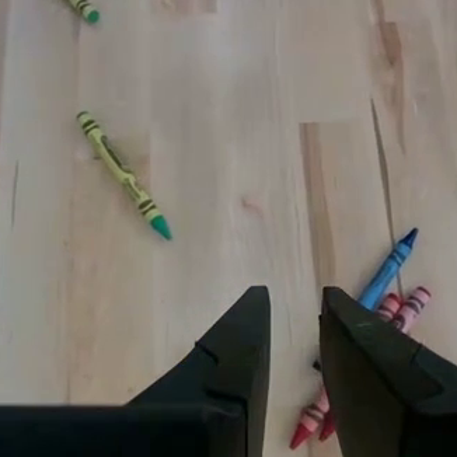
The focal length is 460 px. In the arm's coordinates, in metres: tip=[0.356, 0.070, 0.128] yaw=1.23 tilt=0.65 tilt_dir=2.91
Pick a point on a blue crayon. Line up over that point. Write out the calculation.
Blue crayon: pixel (387, 271)
Where the gripper would land: (300, 342)
Error right in the image ≈ 0.046 m
Error up in the image ≈ 0.035 m
Image right, in the arm's axes = (cos(yaw), sin(yaw)) = (cos(1.23), sin(1.23)) = (0.334, 0.942)
Image up, in the arm's axes = (-sin(yaw), cos(yaw)) = (-0.942, 0.334)
Move = error right · image right + error up · image up = 0.046 · (0.334, 0.942) + 0.035 · (-0.942, 0.334) = (-0.018, 0.055) m
Target = tip + move = (0.356, 0.070) + (-0.018, 0.055) = (0.338, 0.125) m
Length of the move = √((-0.018)² + 0.055²) = 0.058 m
Lined up before the move (within 0.02 m)? 0.058 ≥ 0.02, so no
